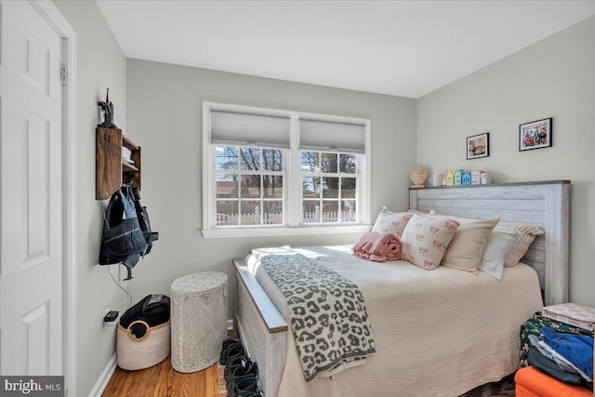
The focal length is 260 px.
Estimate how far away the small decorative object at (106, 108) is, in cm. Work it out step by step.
Edge pixels: (107, 88), (112, 128)
Real size ≈ 28.0 cm
Size in pixels = √((112 − 107)² + (128 − 88)²) = 40 px
Distance = focal length × real size / size in pixels = 260 × 28.0 / 40 = 182.0 cm
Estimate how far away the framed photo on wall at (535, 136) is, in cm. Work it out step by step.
Edge pixels: (535, 120), (535, 149)
Real size ≈ 25.3 cm
Size in pixels = 149 − 120 = 29 px
Distance = focal length × real size / size in pixels = 260 × 25.3 / 29 = 226.8 cm
